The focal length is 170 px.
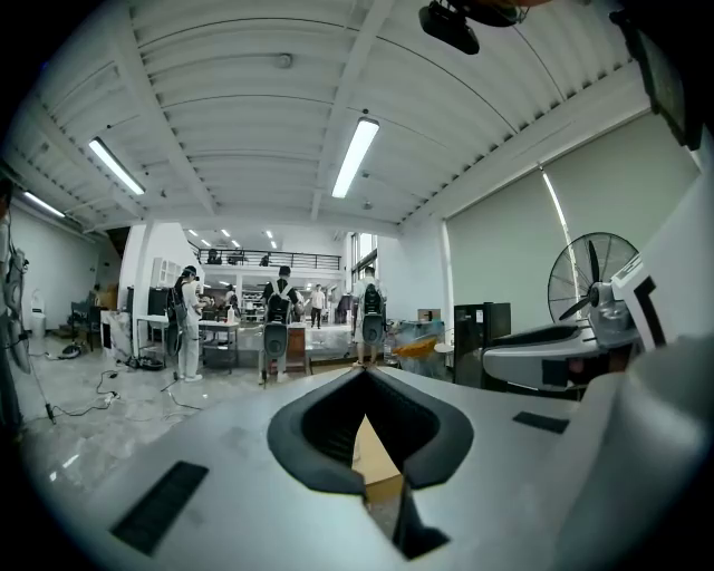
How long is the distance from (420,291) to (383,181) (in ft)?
6.27

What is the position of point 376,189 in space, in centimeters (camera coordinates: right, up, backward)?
(22.3, 141.7, -229.0)

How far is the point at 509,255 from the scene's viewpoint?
1634 millimetres

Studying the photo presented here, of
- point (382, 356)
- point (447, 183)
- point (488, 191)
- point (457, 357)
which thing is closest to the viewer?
point (457, 357)

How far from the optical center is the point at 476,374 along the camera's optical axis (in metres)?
1.09

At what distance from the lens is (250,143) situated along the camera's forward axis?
1292 mm

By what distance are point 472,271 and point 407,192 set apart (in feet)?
5.02

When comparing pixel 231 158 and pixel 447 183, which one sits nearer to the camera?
pixel 231 158

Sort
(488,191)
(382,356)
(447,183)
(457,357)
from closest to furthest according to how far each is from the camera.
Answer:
(457,357) < (488,191) < (447,183) < (382,356)

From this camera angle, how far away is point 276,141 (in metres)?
1.34

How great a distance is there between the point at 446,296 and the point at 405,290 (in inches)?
39.73

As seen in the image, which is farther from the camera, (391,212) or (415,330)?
(391,212)

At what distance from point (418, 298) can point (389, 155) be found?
2.27 meters

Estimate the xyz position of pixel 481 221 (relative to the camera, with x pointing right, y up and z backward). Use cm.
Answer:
(166.8, 87.7, -196.6)

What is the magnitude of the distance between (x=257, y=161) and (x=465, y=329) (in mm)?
2858

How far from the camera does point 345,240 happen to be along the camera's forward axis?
5268mm

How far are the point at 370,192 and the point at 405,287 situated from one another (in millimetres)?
1902

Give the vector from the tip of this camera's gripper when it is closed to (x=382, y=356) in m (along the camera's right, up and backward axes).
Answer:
(0.343, -1.178, -2.601)

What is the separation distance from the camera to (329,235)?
5.19 metres

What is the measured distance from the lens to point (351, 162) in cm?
147.4

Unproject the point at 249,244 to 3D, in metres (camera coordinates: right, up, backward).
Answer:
(-3.376, 1.189, -4.438)

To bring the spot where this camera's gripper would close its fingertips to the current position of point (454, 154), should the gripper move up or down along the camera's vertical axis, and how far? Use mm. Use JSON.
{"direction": "up", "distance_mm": 1589}

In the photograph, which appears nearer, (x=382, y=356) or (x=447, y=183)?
(x=447, y=183)

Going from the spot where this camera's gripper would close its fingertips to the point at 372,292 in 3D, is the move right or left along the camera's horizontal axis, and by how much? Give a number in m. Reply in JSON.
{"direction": "right", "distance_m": 0.136}

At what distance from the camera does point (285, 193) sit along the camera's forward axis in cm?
228.0

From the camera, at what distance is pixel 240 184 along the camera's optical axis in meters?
1.90

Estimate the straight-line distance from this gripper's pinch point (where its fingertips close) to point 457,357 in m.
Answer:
1.59
